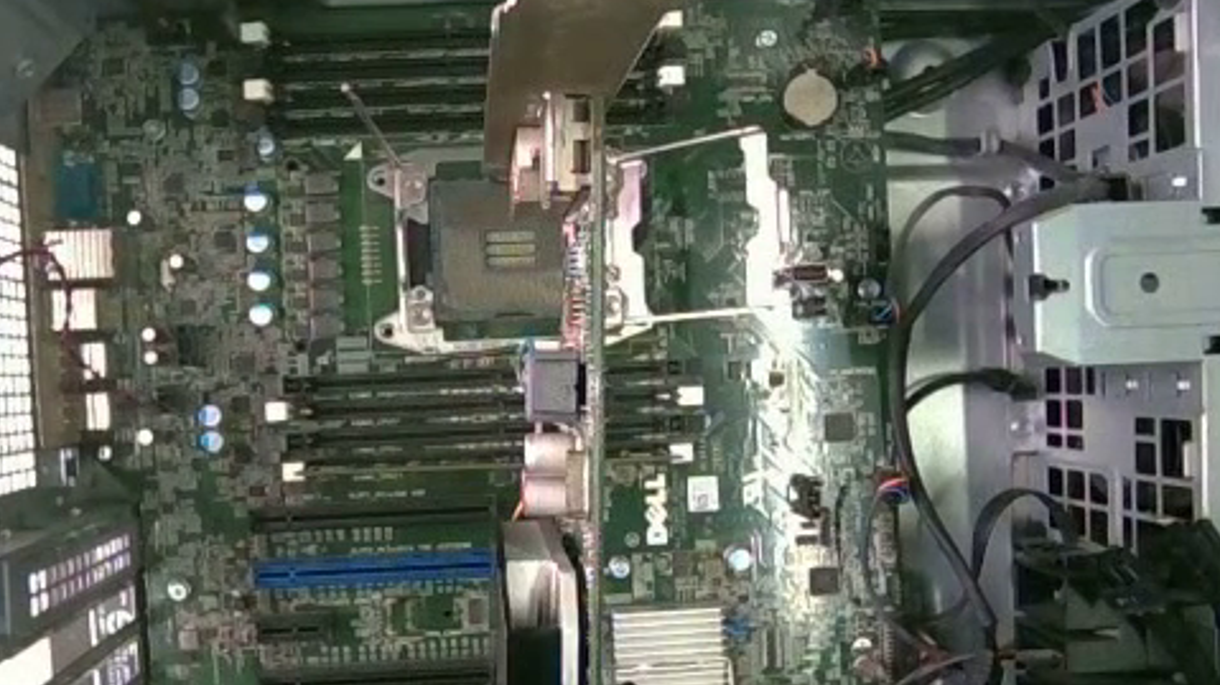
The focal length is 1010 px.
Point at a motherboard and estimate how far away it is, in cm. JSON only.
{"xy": [337, 385], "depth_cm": 36.9}
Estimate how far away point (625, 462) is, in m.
0.371
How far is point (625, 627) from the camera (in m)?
0.374
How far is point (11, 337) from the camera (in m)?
0.317
